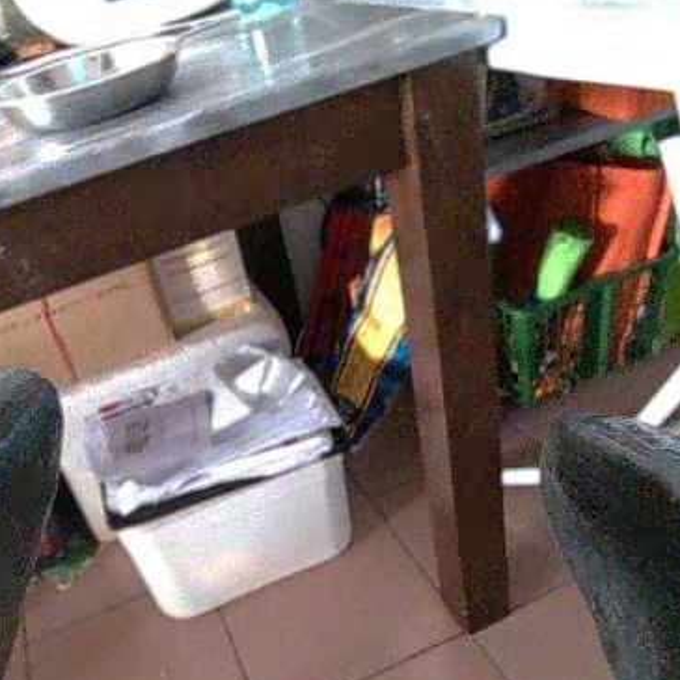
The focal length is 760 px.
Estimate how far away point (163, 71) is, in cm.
55.2
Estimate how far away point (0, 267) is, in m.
0.539
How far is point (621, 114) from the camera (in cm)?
102.7
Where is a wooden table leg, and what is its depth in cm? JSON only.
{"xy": [438, 196], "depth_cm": 62.6}
